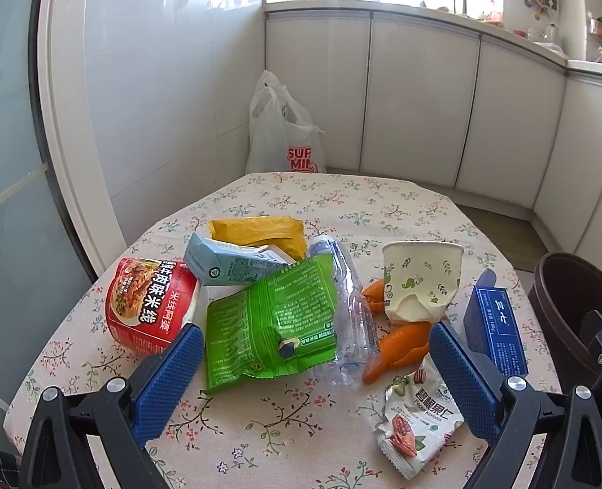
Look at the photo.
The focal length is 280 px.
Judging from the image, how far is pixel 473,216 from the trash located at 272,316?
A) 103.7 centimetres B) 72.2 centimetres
A
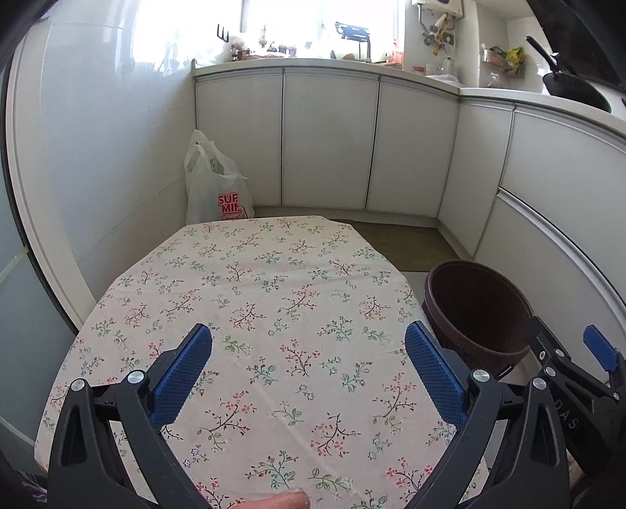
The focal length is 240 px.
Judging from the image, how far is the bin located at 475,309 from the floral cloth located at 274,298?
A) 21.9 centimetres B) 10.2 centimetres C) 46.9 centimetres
C
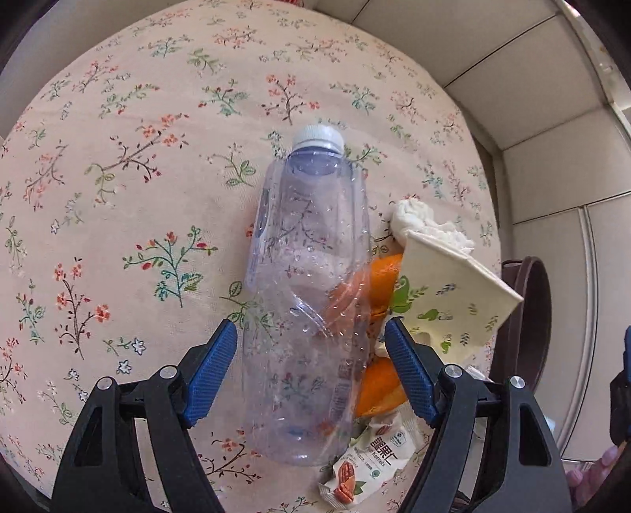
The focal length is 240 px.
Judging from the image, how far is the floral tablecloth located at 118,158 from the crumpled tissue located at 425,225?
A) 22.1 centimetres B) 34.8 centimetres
A
